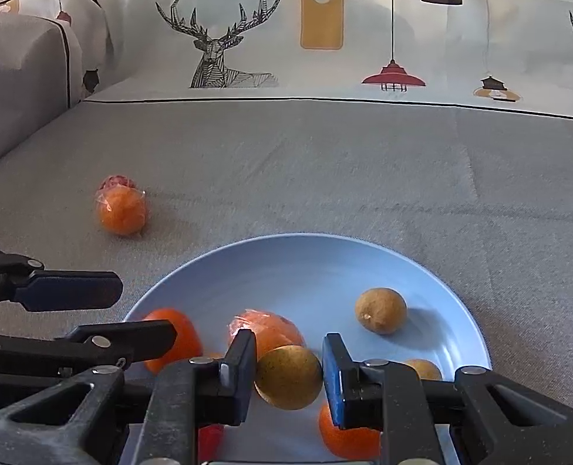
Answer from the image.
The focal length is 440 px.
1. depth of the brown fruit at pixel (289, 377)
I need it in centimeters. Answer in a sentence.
The estimated depth of the brown fruit at pixel (289, 377) from the camera is 12.5 cm.
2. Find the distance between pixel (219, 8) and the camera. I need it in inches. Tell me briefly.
Along the camera's viewing axis, pixel (219, 8) is 22.9 in out.
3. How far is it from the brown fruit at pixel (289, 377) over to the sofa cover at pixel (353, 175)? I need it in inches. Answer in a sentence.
The vector from the brown fruit at pixel (289, 377) to the sofa cover at pixel (353, 175) has a length of 10.9 in.
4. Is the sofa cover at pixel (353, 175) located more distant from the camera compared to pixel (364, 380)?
Yes
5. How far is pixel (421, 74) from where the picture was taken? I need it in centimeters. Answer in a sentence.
From the viewpoint of this photo, pixel (421, 74) is 53.8 cm away.
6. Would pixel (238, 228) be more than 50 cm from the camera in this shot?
No
